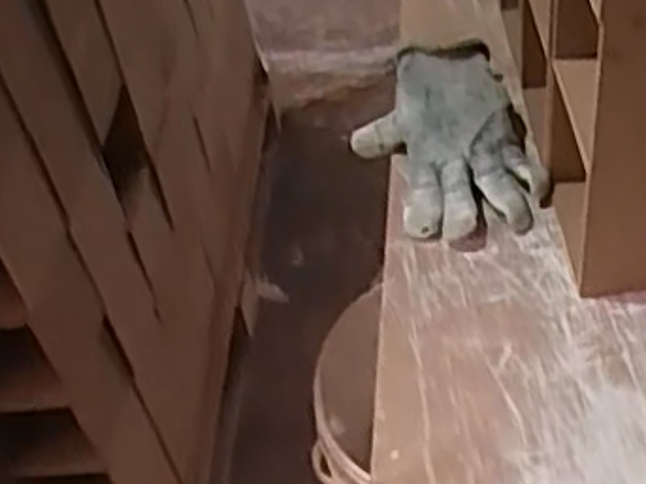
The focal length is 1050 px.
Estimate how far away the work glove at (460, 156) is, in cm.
76.9
